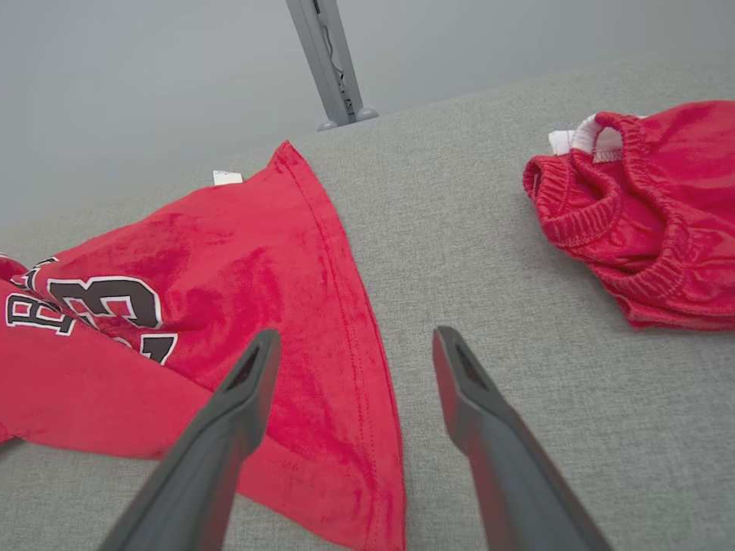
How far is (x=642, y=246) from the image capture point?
7.00 inches

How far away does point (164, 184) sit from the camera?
416mm

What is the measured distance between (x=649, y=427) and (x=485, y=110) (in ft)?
0.927

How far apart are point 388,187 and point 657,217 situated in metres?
0.170

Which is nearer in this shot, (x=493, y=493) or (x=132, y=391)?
(x=493, y=493)

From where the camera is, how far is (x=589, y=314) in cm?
19.1

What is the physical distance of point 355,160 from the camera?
337 mm

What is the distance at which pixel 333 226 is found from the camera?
271 mm

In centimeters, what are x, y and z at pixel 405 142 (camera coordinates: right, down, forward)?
(3.2, -11.5, 33.9)

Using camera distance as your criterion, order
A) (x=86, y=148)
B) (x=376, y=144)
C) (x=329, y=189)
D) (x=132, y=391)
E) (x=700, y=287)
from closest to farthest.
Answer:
(x=700, y=287)
(x=132, y=391)
(x=329, y=189)
(x=376, y=144)
(x=86, y=148)

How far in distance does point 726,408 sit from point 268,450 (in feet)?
0.664

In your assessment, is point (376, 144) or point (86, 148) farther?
point (86, 148)

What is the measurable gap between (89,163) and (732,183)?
90.4cm

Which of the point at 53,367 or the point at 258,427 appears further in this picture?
the point at 53,367

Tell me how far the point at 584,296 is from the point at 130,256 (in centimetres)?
28.2

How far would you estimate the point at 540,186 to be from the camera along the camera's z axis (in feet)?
0.662

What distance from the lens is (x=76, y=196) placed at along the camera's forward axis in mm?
765

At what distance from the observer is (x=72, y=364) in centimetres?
21.9

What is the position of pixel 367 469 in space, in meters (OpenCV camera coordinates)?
(0.000, 0.088, 0.165)

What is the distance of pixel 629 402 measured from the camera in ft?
0.538

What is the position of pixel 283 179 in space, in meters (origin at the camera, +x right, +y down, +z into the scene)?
(-0.073, -0.082, 0.330)

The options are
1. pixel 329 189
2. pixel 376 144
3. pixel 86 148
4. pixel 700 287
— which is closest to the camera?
pixel 700 287

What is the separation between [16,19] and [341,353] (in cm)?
73.8
